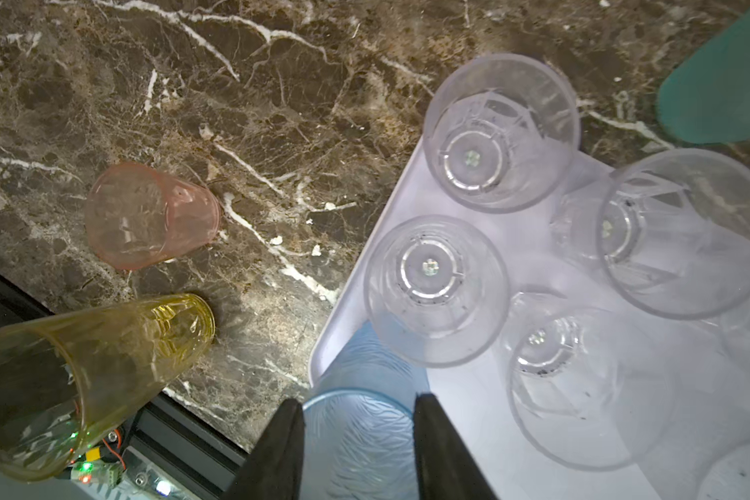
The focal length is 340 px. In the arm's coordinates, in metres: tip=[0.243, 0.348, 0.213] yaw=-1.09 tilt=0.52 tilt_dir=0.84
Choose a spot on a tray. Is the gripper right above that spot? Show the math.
Tray: at (524, 480)
Where the gripper would land: (401, 288)
Gap right in the image ≈ 0.100 m
Gap up in the image ≈ -0.144 m
Image right, in the arm's axes = (cos(yaw), sin(yaw)) = (cos(-1.09), sin(-1.09)) = (0.462, -0.887)
Image up, in the arm's axes = (-sin(yaw), cos(yaw)) = (0.887, 0.462)
Move = gap right × image right + gap up × image up = 0.100 × (0.462, -0.887) + (-0.144) × (0.887, 0.462) = (-0.082, -0.155) m
New position = tip + move = (0.243, 0.348) + (-0.082, -0.155) = (0.161, 0.193) m
Length of the move = √((-0.082)² + (-0.155)²) = 0.175 m
Lined up (within 0.02 m)? 0.175 ≥ 0.02, so no
